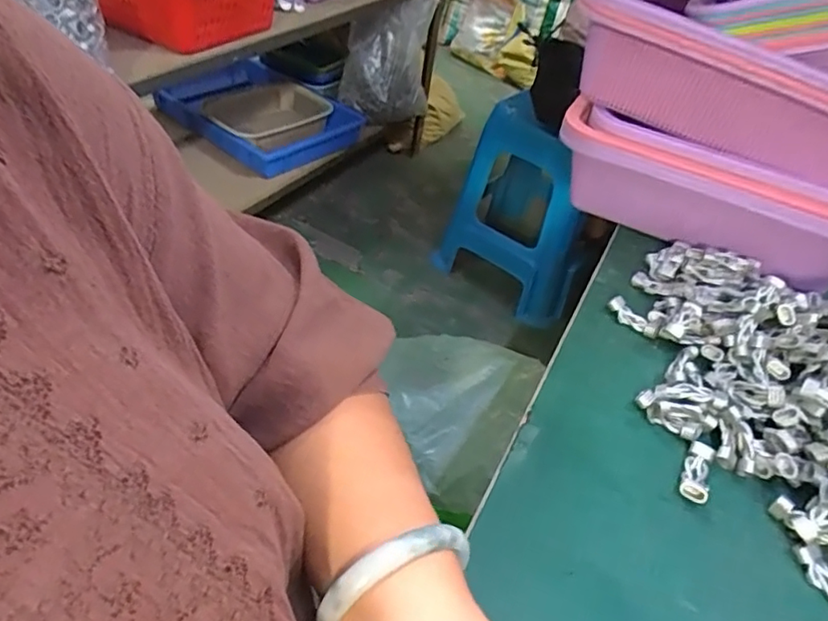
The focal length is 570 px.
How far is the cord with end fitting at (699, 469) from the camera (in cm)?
36.5
